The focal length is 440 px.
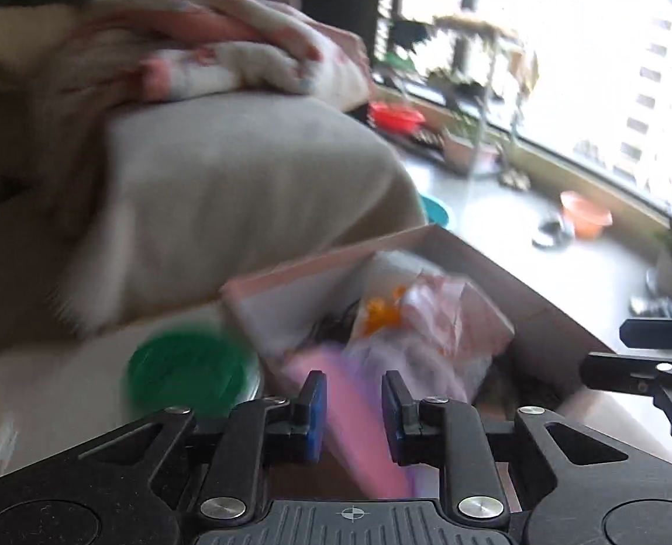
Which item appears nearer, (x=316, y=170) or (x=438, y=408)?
(x=438, y=408)

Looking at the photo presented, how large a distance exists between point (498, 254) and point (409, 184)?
1285 mm

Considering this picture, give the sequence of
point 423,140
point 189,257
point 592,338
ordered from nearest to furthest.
point 592,338, point 189,257, point 423,140

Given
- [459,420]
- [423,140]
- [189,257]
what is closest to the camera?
[459,420]

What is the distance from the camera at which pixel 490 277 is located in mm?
338

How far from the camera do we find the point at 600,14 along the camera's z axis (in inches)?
65.73

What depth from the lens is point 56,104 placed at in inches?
18.73

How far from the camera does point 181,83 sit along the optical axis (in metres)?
0.415

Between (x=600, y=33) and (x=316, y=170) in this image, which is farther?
(x=600, y=33)

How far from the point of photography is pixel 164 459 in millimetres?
71

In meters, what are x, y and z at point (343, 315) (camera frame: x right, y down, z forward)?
(0.006, 0.035, 0.357)

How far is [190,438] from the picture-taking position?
3.30 inches

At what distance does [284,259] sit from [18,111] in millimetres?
683

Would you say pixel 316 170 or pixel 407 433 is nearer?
pixel 407 433

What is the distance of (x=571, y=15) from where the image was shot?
1786 millimetres

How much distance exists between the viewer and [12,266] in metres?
0.482

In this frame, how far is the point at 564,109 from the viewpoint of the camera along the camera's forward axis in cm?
205.4

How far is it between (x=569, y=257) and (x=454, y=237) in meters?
1.482

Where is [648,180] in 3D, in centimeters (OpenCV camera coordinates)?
(158.4, -47.7, 177.5)

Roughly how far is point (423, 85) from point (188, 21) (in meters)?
2.008

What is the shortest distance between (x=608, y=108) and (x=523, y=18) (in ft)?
2.279

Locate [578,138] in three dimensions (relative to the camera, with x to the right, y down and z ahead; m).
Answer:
(1.327, -0.747, 2.062)

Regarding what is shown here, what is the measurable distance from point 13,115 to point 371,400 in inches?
33.15
